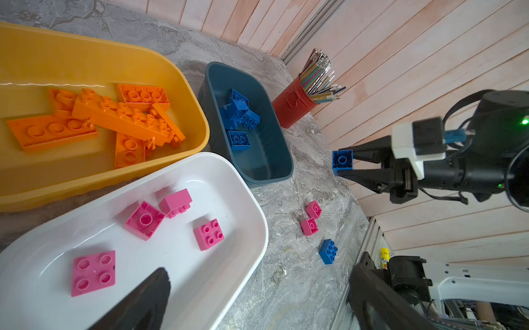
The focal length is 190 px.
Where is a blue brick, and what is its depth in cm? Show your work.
Location: (329, 250)
Edges: (324, 262), (332, 241)
Apparent size = √((332 - 324)² + (262 - 241)²) = 22 px
Actual size ≈ 5.2 cm
Distance from the camera = focal length · actual size / apparent size = 190 · 5.2 / 22 = 44.9 cm
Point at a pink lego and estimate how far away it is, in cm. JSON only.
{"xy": [94, 268], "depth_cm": 18.1}
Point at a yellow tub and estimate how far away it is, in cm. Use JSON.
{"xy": [46, 58], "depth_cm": 20.9}
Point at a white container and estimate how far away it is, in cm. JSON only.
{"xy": [208, 275], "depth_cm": 26.2}
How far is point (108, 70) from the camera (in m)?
0.256
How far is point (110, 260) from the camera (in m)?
0.192
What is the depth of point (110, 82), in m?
0.269
